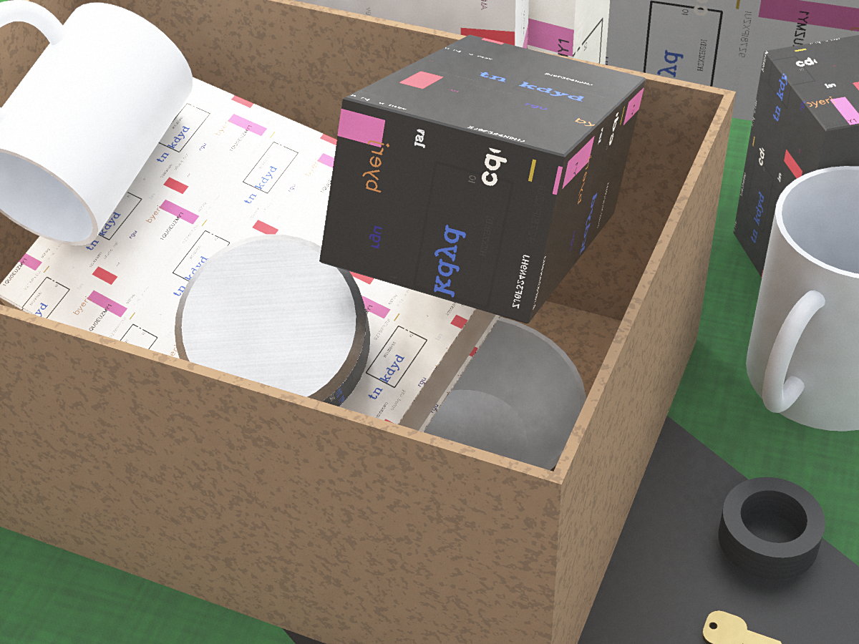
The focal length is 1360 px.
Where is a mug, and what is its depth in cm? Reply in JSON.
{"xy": [811, 304], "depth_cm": 65.9}
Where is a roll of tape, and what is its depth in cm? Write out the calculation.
Pixel: (763, 552)
Edge pixels: (721, 514), (820, 542)
Size in pixels = √((820 - 721)² + (542 - 514)²) = 103 px
Actual size ≈ 4.8 cm
Depth = focal length × actual size / size in pixels = 1360 × 4.8 / 103 = 63.4 cm
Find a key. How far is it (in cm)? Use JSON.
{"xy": [731, 631], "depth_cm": 63.6}
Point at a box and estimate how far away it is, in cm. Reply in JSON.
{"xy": [479, 173], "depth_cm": 52.2}
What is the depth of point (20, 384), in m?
0.593
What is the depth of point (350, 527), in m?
0.564
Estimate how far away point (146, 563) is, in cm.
65.9
